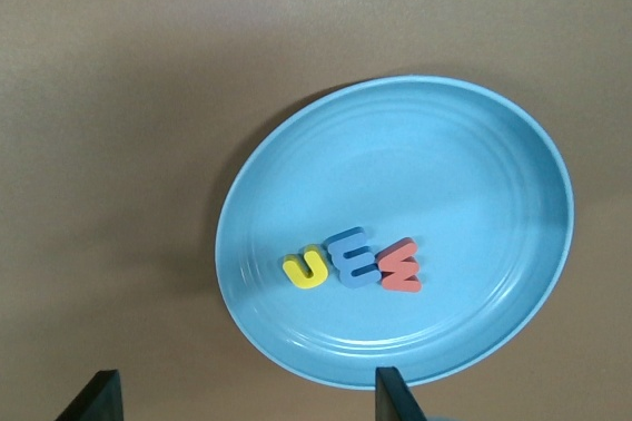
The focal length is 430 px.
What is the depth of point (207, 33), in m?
0.21
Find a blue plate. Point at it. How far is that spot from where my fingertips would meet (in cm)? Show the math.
Where the fingertips would meet: pixel (250, 374), depth ≈ 16.4 cm
Blue plate: pixel (475, 162), depth ≈ 23.6 cm
Forward = object depth - fingertip depth = 23.6 - 16.4 = 7.2 cm
Right of the fingertips ≈ 11.9 cm
Down from the fingertips ≈ -9.0 cm
Straight-line distance = √(forward² + right² + down²) = √(7.2² + 11.9² + (-9.0)²) = 16.6 cm
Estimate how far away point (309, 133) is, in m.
0.23
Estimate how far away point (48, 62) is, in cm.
21.7
